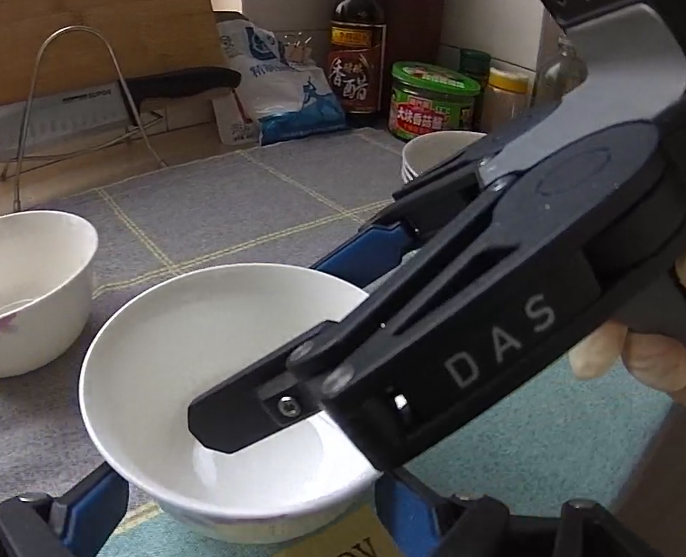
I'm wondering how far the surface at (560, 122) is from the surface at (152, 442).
15.6 centimetres

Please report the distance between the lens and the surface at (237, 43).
52.7 centimetres

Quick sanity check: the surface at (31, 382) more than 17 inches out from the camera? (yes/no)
No

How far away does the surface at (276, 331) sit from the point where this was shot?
19.7 centimetres

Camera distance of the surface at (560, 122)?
13.0 centimetres

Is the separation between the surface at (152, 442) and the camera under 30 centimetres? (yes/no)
Yes

